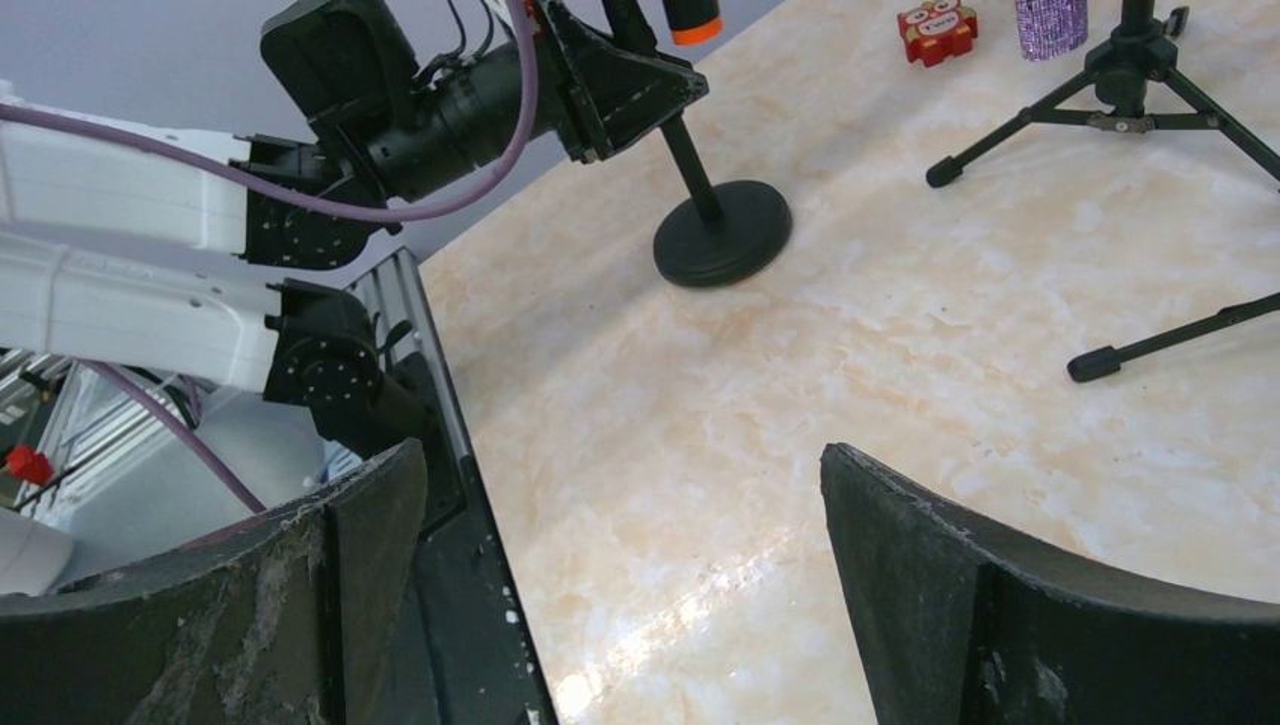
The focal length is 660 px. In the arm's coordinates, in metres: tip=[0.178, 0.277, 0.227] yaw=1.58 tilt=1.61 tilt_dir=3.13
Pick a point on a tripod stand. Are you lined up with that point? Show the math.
Tripod stand: at (1131, 61)
Where the gripper would land if it went straight down: (828, 706)
Offset right in the picture ≈ 0.243 m
Offset up in the picture ≈ 0.279 m
Picture right, in the arm's axes = (cos(yaw), sin(yaw)) = (cos(1.58), sin(1.58)) = (-0.009, 1.000)
Picture up, in the arm's axes = (-sin(yaw), cos(yaw)) = (-1.000, -0.009)
Move = offset right * picture right + offset up * picture up = 0.243 * (-0.009, 1.000) + 0.279 * (-1.000, -0.009) = (-0.281, 0.240) m
Goal = tip + move = (0.178, 0.277) + (-0.281, 0.240) = (-0.103, 0.517) m
Distance to move = sqrt((-0.281)^2 + 0.240^2) = 0.370 m
Lined up (within 0.02 m)? 0.370 >= 0.02, so no
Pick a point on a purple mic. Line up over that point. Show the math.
Purple mic: at (1051, 33)
Where the gripper would land if it went straight down: (828, 706)
Offset right in the picture ≈ 0.225 m
Offset up in the picture ≈ 0.336 m
Picture right, in the arm's axes = (cos(yaw), sin(yaw)) = (cos(1.58), sin(1.58)) = (-0.009, 1.000)
Picture up, in the arm's axes = (-sin(yaw), cos(yaw)) = (-1.000, -0.009)
Move = offset right * picture right + offset up * picture up = 0.225 * (-0.009, 1.000) + 0.336 * (-1.000, -0.009) = (-0.338, 0.222) m
Goal = tip + move = (0.178, 0.277) + (-0.338, 0.222) = (-0.160, 0.499) m
Distance to move = sqrt((-0.338)^2 + 0.222^2) = 0.404 m
Already lined up (within 0.02 m)? 0.404 >= 0.02, so no
